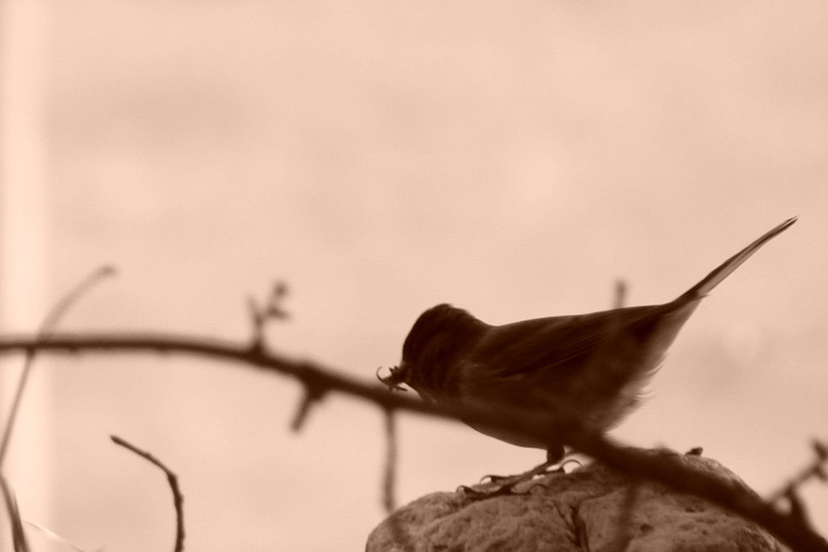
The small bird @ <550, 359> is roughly 5 centimetres across.
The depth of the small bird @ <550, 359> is 88 centimetres.
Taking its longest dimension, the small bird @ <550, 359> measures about 16 centimetres.
